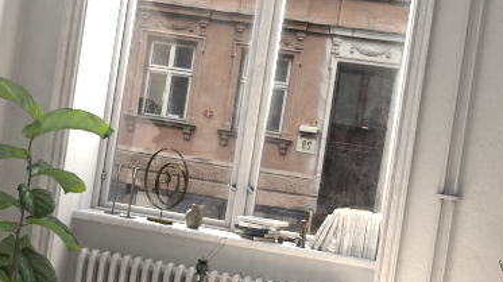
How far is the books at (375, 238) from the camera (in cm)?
657.8
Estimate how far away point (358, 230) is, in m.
6.58
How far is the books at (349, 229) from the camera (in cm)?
657.5
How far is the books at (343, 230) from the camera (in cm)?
661.5
